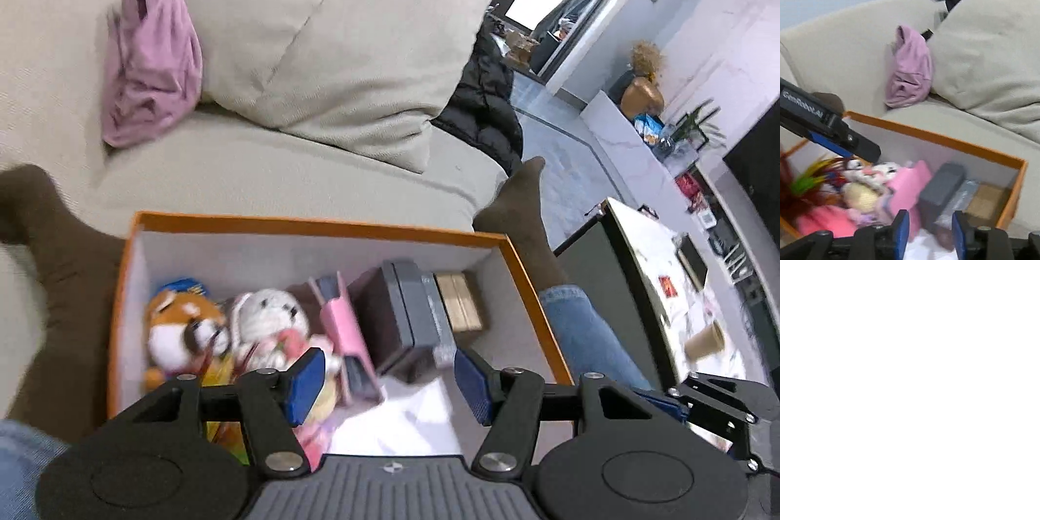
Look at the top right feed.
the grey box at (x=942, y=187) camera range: 11.8 inches
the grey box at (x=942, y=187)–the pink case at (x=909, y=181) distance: 2.1 inches
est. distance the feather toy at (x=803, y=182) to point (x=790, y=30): 17.2 inches
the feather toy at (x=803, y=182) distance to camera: 12.1 inches
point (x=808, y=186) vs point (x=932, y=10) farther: Point (x=932, y=10)
